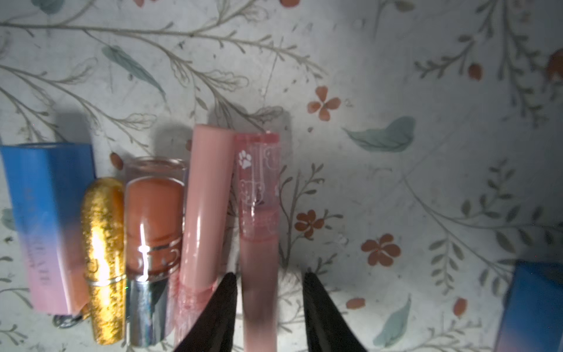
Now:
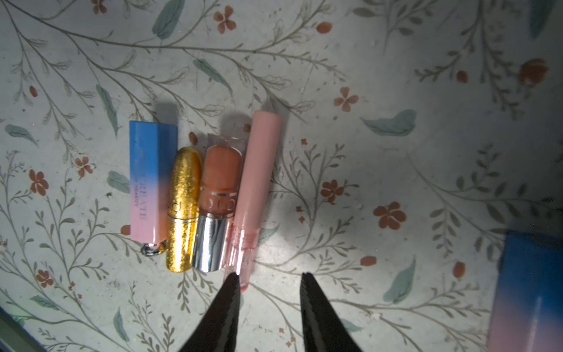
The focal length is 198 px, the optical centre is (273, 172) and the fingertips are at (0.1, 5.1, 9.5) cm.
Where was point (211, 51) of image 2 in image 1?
[128, 34]
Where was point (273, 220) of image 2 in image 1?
[236, 262]
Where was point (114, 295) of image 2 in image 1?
out of view
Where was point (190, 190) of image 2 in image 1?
[110, 241]
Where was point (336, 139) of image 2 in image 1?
[312, 158]
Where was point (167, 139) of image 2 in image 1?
[77, 165]
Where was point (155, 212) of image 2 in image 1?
[63, 274]
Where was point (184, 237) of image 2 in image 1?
[114, 299]
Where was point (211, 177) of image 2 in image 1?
[136, 225]
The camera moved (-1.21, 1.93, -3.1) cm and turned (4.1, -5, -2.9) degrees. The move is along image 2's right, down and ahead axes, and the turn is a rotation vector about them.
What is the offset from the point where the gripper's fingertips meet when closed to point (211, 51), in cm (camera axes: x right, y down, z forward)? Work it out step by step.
Same point in image 1: (128, 34)
Lens distortion: small
Corrected for the turn = (128, 34) rotated by (-4.1, 5, 2.9) degrees = (165, 55)
Disparity in x = 165 - 211 = -46 px
Pixels from centre = 165 - 273 = -108 px
Depth = (focal length * move right - pixels from centre * move ahead) / disparity = (198 * (-1.21) - (-108) * (-3.1)) / (-46) = (-239.58 - 334.8) / (-46) = -574.38 / (-46) = 12.5 cm
Right of the camera ~ -3.9 cm
Down from the camera ~ -7.1 cm
Offset = (right, down, depth) - fingertips = (-3.9, -7.1, 12.5) - (0.1, 5.1, 9.5) = (-4.0, -12.2, 3.0) cm
Between the fingers? no
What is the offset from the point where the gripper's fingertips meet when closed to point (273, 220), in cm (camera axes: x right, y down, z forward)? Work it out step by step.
Same point in image 1: (236, 262)
Lens distortion: small
Corrected for the turn = (236, 262) rotated by (-4.1, 5, 2.9) degrees = (248, 277)
Disparity in y = 277 - 220 = 57 px
Pixels from centre = 277 - 172 = 105 px
Depth = (focal length * move down - pixels from centre * move ahead) / disparity = (198 * 1.93 - 105 * (-3.1)) / 57 = (382.14 - (-325.5)) / 57 = 707.64 / 57 = 12.4 cm
Right of the camera ~ 0.0 cm
Down from the camera ~ 2.8 cm
Offset = (right, down, depth) - fingertips = (0.0, 2.8, 12.4) - (0.1, 5.1, 9.5) = (-0.1, -2.3, 2.9) cm
Between the fingers? no
